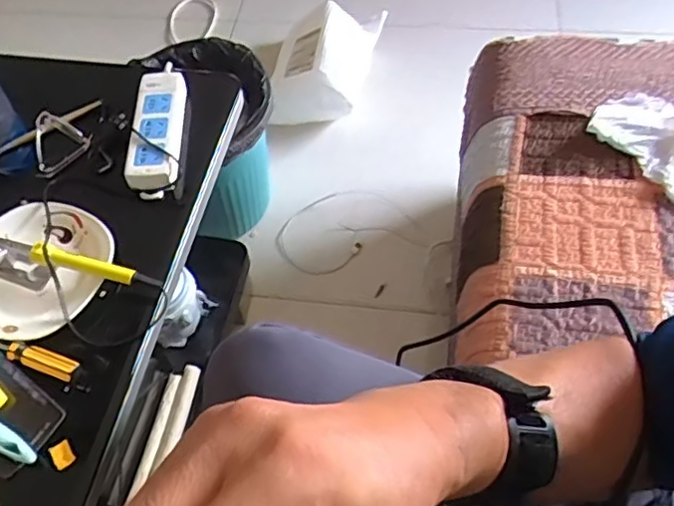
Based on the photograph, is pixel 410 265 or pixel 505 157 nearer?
pixel 505 157

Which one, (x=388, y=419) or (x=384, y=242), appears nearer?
(x=388, y=419)

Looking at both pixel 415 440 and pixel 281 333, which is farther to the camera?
pixel 281 333

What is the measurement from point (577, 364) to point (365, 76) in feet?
4.805

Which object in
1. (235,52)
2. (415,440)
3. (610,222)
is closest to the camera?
(415,440)

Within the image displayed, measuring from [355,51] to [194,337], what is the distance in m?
0.921

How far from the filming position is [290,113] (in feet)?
4.238

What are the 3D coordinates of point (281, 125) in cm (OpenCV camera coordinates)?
(-11.9, -27.3, 133.3)

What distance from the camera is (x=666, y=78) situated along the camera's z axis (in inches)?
34.92

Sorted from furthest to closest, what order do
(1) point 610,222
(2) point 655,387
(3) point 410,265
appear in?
(3) point 410,265 → (1) point 610,222 → (2) point 655,387

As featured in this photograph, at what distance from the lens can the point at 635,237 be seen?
74.4 cm

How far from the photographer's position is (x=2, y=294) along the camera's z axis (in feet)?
2.040

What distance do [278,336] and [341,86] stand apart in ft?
4.338

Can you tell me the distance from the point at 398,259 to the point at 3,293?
0.707 m

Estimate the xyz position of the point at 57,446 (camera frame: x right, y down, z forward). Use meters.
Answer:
(-0.251, 0.174, 0.547)

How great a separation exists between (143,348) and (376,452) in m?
0.434

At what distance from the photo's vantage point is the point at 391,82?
5.827ft

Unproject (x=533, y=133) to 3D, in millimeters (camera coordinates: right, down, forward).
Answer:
(258, -157, 849)

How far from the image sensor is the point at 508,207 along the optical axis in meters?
0.792

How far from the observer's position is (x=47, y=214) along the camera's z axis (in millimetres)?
665

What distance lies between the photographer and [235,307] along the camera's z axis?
105.2 cm

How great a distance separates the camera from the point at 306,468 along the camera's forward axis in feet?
0.632

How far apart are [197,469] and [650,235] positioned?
2.241 feet
